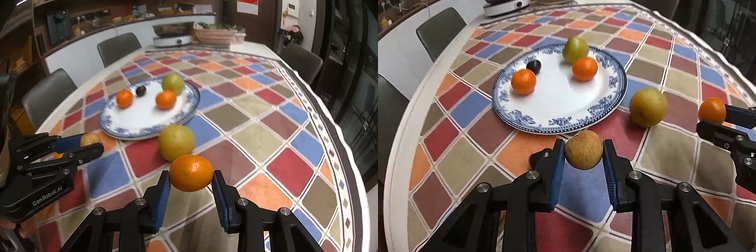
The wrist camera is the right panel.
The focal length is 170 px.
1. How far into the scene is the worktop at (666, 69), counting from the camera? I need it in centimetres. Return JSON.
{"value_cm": 29.8}
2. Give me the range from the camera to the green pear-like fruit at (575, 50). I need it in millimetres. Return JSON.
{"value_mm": 276}
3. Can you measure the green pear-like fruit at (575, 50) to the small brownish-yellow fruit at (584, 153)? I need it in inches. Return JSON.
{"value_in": 8.3}
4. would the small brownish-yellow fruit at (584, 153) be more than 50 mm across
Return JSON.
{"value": false}
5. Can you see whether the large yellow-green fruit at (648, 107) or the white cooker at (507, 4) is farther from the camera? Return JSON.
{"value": "white cooker"}
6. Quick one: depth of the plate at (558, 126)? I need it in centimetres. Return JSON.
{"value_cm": 19.6}
